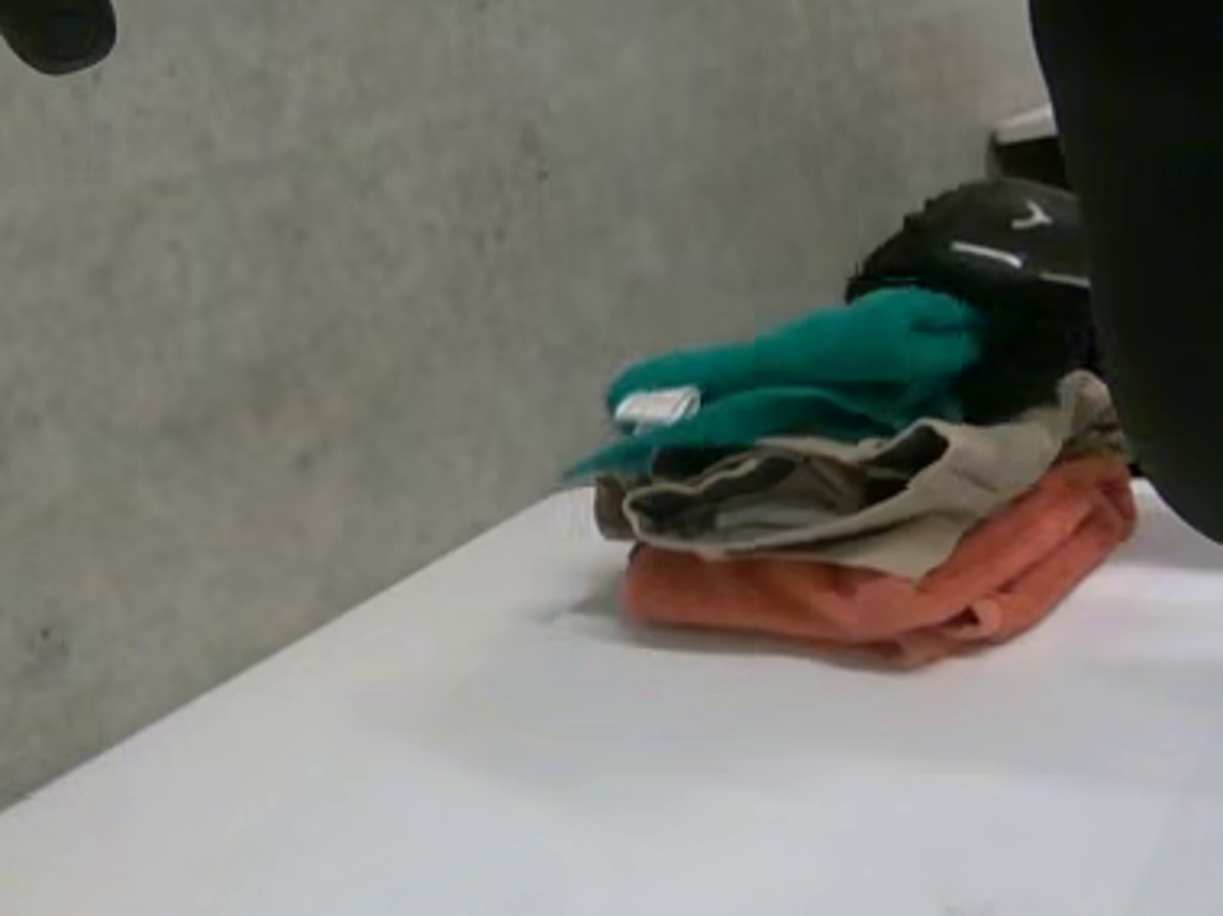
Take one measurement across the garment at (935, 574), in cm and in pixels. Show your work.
Physical size: about 22.7 cm
Edges: (687, 625), (1126, 536)
Size in pixels = sqrt((1126 - 687)^2 + (625 - 536)^2) = 448 px
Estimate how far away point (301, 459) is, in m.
0.835
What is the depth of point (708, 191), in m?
1.204
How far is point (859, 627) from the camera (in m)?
0.572
